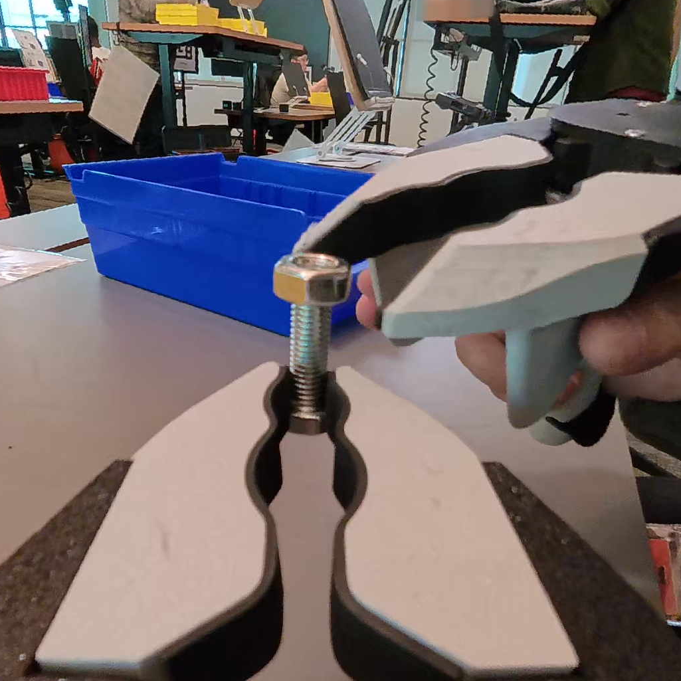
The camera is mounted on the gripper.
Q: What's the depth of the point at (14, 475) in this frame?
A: 257 mm
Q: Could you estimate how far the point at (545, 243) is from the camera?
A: 116 mm
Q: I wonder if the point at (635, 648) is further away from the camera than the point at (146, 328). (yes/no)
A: no
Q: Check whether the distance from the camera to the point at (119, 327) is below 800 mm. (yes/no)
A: yes
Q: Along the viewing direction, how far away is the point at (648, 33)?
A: 2679 mm
